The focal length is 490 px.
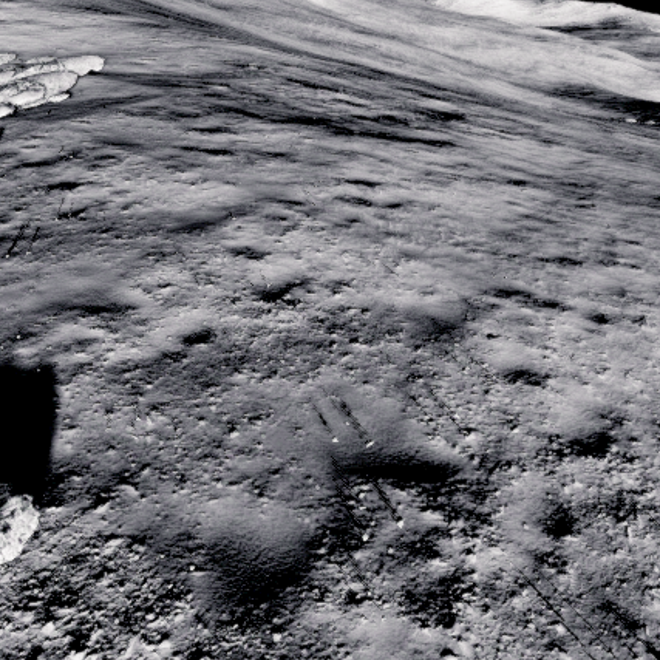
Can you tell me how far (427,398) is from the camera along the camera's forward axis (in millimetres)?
5520

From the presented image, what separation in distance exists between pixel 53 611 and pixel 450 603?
2.87 metres

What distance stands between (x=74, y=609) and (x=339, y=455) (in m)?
2.45

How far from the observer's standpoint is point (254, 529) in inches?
155

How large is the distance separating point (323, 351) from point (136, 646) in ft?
11.7

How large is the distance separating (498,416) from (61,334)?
4999mm

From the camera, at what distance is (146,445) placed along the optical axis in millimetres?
4439

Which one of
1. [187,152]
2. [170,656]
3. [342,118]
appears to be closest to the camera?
[170,656]

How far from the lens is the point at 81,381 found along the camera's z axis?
5.00m

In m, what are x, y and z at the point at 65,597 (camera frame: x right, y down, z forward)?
(-1.89, 1.91, 3.35)

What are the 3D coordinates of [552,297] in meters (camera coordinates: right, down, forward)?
(3.37, -0.50, 7.99)

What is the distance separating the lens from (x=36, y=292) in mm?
6110

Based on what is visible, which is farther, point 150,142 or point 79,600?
point 150,142

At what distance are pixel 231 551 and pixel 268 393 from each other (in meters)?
1.81

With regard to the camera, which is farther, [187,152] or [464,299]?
[187,152]

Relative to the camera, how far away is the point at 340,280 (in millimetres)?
7243

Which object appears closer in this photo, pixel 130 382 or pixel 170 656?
pixel 170 656

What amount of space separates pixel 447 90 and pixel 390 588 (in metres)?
25.5

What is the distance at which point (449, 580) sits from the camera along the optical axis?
3.94m

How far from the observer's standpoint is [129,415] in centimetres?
471

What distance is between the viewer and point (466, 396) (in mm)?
5681

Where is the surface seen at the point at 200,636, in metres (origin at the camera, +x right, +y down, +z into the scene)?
(-0.88, 2.06, 3.25)

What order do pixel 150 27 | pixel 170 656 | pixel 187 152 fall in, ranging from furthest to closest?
pixel 150 27
pixel 187 152
pixel 170 656
